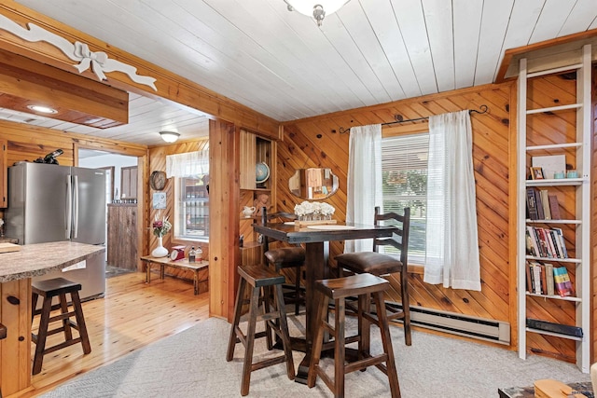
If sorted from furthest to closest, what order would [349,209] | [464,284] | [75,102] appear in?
1. [349,209]
2. [464,284]
3. [75,102]

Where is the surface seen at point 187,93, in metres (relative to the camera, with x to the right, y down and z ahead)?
(-0.96, -0.90, 2.38)

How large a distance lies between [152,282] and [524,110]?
5.16m

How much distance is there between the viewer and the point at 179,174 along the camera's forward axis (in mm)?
4715

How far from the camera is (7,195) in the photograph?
11.0 ft

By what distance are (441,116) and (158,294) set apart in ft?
13.8

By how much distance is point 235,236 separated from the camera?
2982 millimetres

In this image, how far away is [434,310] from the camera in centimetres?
267

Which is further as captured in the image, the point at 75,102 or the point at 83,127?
the point at 83,127

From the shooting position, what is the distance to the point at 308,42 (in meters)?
1.84

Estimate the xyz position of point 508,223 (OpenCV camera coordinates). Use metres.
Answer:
(1.85, 0.21, 2.45)

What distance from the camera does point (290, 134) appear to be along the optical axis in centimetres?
366

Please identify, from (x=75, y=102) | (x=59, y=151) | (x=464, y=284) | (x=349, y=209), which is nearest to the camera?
(x=75, y=102)

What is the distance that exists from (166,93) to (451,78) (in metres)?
2.39

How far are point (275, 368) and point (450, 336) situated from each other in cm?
167

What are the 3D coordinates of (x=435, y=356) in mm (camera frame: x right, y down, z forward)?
(1116, 1287, 2268)

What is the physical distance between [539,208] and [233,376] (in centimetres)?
265

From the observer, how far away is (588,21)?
170cm

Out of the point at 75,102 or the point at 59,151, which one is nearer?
the point at 75,102

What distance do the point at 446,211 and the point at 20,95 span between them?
3.44 meters

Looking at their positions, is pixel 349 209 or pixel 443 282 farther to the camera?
pixel 349 209

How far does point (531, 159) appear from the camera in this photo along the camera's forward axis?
2312mm

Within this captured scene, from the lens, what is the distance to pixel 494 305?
248 cm
